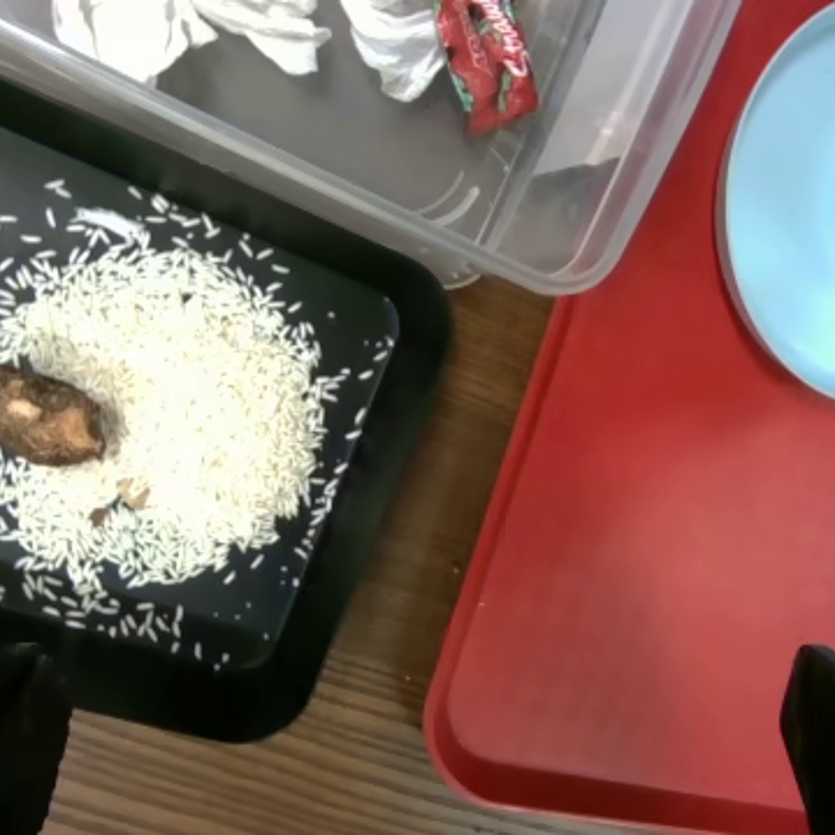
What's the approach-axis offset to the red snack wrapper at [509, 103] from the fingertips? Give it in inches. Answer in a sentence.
Ignoring sideways offset, the red snack wrapper at [509, 103] is ahead of the fingertips along the gripper's pointing direction by 9.0 inches.
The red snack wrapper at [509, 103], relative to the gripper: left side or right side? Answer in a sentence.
To grasp the red snack wrapper at [509, 103], the jaws have to slide right.
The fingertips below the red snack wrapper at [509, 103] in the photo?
Yes.
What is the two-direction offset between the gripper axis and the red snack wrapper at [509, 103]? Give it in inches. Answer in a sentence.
The in-plane displacement from the gripper axis to the red snack wrapper at [509, 103] amounts to 1.2 inches right and 2.2 inches up.
